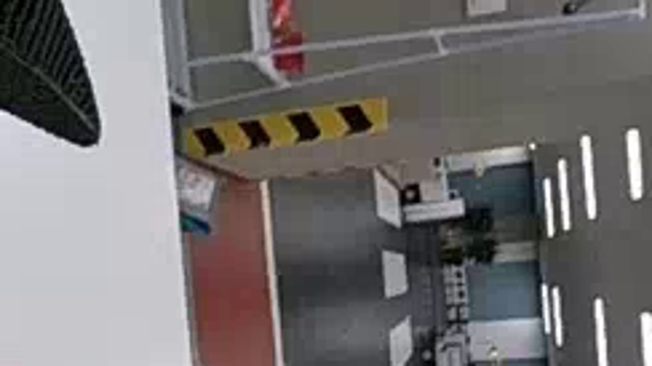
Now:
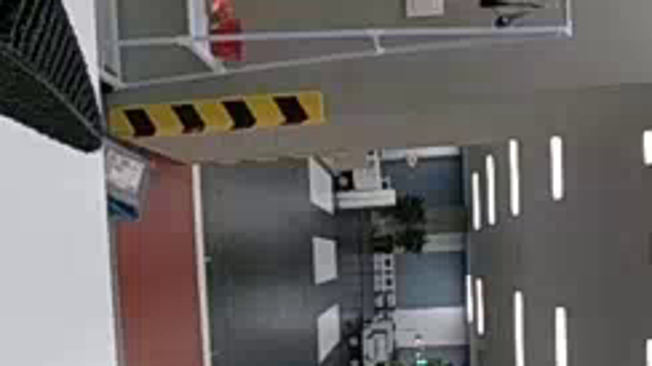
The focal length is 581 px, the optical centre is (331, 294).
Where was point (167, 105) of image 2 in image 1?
[234, 122]
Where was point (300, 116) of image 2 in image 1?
[364, 124]
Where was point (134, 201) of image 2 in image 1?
[206, 217]
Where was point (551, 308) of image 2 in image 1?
[636, 314]
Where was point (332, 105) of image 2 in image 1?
[396, 110]
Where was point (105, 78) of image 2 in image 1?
[176, 100]
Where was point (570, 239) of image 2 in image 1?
out of view
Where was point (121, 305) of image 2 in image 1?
[196, 319]
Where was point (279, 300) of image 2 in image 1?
[349, 314]
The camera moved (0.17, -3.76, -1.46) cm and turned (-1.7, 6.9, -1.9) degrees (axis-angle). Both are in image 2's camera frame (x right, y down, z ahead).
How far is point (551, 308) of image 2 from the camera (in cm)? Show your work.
Match in image 1: (636, 314)
Lens distortion: small
Corrected for the turn = (636, 314) rotated by (1.7, -6.9, 1.9) degrees = (551, 305)
Shift in y = 305 - 308 = -3 px, too small to triangulate
Estimated depth ≈ 664.5 cm
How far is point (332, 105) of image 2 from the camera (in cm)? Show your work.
Match in image 1: (396, 110)
Lens distortion: small
Corrected for the turn = (396, 110) rotated by (1.7, -6.9, 1.9) degrees = (332, 93)
Shift in y = 93 - 105 = -12 px
Pixels from centre = 93 - 294 = -201 px
Depth = (focal length · move down - pixels from centre · move ahead) / shift = (581 · (-3.76) - (-201) · (-1.46)) / (-12) = (-2184.56 - 293.46) / (-12) = -2478.02 / (-12) = 206.5 cm
